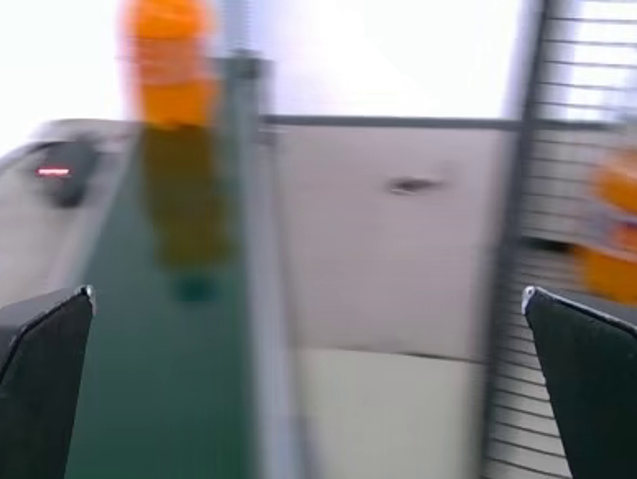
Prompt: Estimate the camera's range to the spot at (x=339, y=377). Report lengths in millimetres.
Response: I'd say 330 millimetres.

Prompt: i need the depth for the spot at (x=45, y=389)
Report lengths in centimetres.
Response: It's about 7.7 centimetres away.

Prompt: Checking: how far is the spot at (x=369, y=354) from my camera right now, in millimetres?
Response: The spot at (x=369, y=354) sits about 346 millimetres away.

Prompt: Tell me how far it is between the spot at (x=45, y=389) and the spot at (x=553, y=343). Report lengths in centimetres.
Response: Best guess: 7.1 centimetres.

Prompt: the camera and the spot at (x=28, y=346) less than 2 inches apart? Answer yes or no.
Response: no

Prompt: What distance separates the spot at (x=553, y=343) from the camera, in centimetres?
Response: About 9.7 centimetres from the camera.

